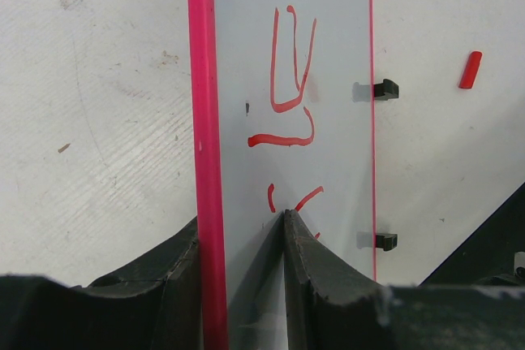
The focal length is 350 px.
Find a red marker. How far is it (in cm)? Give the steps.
Location: (475, 56)
Opposite edges: (464, 88), (478, 51)
Apparent span = sqrt((478 - 464)^2 + (88 - 51)^2) = 40 px
Actual span: about 4.2 cm
Depth = focal length * actual span / apparent span = 350 * 4.2 / 40 = 36.8 cm
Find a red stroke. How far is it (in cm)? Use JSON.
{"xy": [260, 139], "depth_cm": 12.5}
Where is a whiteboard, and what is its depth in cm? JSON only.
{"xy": [294, 41], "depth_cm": 15.4}
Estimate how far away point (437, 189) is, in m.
0.38
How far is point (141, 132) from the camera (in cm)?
32.6
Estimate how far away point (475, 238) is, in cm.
39.0
